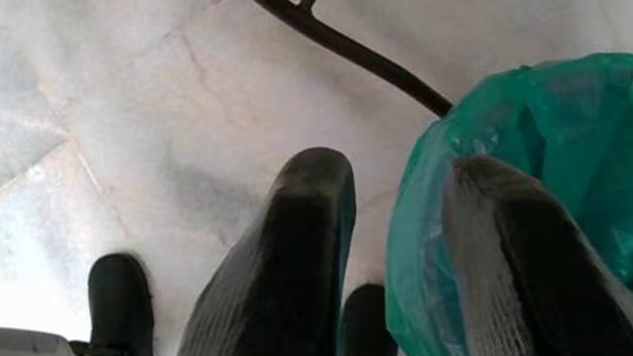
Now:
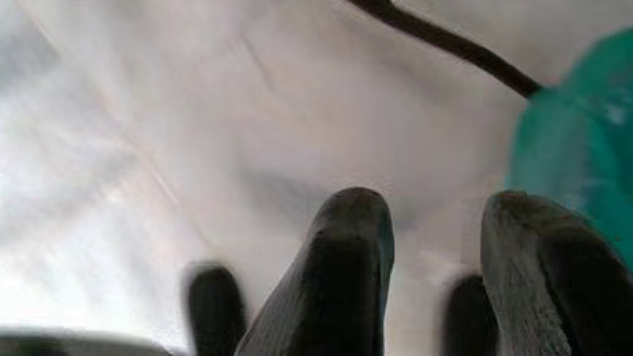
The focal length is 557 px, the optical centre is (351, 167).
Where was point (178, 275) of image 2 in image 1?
[92, 260]
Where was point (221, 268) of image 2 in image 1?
[133, 258]
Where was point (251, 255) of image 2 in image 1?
[167, 248]
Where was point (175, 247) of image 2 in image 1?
[93, 232]
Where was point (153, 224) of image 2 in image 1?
[75, 208]
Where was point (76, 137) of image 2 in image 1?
[7, 115]
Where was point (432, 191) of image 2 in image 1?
hidden
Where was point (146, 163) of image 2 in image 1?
[74, 148]
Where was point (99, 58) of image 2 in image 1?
[38, 39]
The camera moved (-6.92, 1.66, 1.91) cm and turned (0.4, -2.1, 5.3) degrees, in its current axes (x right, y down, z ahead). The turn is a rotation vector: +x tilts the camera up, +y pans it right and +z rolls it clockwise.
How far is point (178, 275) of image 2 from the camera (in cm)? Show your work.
Match in image 1: (92, 260)
Lens distortion: small
Corrected for the turn = (92, 260) rotated by (-0.4, 2.1, -5.3) degrees = (126, 285)
Disparity in x = 126 - 178 = -52 px
Pixels from centre = 126 - 351 = -225 px
Depth = (focal length * move right - pixels from centre * move ahead) / disparity = (557 * (-6.92) - (-225) * 1.91) / (-52) = (-3854.44 - (-429.75)) / (-52) = -3424.69 / (-52) = 65.9 cm
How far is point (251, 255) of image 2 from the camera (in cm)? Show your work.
Match in image 1: (167, 248)
Lens distortion: small
Corrected for the turn = (167, 248) rotated by (-0.4, 2.1, -5.3) degrees = (197, 267)
Disparity in x = 197 - 251 = -54 px
Pixels from centre = 197 - 351 = -154 px
Depth = (focal length * move right - pixels from centre * move ahead) / disparity = (557 * (-6.92) - (-154) * 1.91) / (-54) = (-3854.44 - (-294.14)) / (-54) = -3560.3 / (-54) = 65.9 cm
